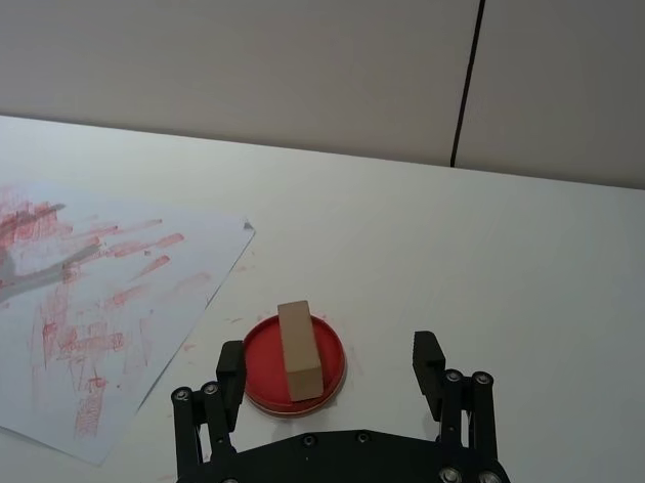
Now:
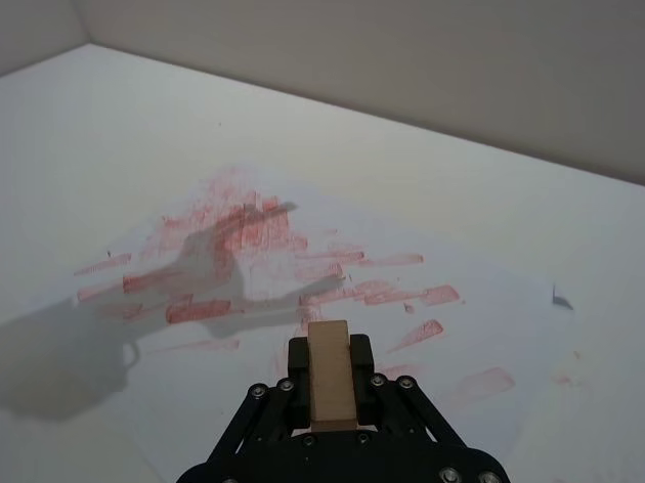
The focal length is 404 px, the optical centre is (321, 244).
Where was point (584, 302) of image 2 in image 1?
[266, 224]
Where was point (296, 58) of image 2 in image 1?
[63, 94]
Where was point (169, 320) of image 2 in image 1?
out of view
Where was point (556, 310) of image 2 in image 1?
[244, 232]
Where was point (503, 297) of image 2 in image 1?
[214, 232]
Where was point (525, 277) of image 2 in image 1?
[231, 218]
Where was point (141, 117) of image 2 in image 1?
out of view
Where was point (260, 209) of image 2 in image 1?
[32, 212]
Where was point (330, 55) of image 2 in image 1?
[90, 88]
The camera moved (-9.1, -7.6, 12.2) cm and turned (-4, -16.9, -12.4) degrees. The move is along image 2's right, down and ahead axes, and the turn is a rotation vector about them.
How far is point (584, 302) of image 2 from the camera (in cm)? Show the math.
In image 1: (266, 224)
Lens distortion: small
With the camera's turn undone = (266, 224) rotated by (4, 16.9, 12.4) degrees = (394, 197)
Shift in x = 394 − 584 = -190 px
Pixels from centre = 394 − 321 = 73 px
Depth = (focal length × move right − pixels from centre × move ahead) ÷ shift = (404 × (-9.1) − 73 × 12.2) ÷ (-190) = (-3676.4 − 890.6) ÷ (-190) = -4567 ÷ (-190) = 24.0 cm
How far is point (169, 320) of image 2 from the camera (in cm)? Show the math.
In image 1: out of view, so can't triangulate
Depth by eye ≈ 24.9 cm
